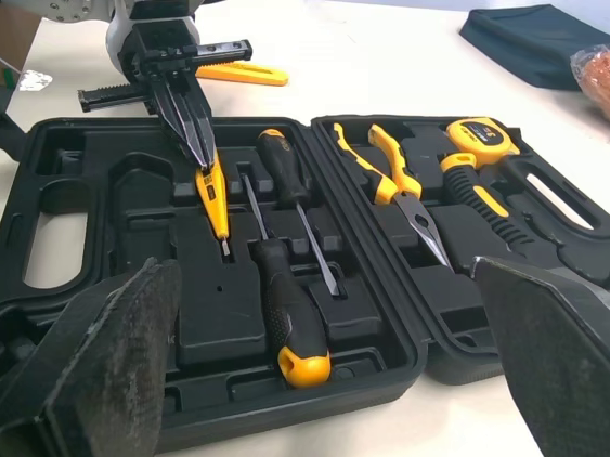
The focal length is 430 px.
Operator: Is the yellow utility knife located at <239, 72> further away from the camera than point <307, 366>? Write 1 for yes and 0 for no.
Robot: 1
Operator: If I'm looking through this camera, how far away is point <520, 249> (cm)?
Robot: Looks like 26.0 centimetres.
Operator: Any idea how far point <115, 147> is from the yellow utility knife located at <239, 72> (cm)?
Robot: It comes to 19.7 centimetres.
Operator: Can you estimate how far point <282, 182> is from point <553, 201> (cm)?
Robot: Around 19.8 centimetres, point to point.
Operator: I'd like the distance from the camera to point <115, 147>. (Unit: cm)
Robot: Approximately 28.4 centimetres.
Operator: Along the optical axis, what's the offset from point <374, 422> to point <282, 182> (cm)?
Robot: Point <282, 182> is 9.0 centimetres farther back.
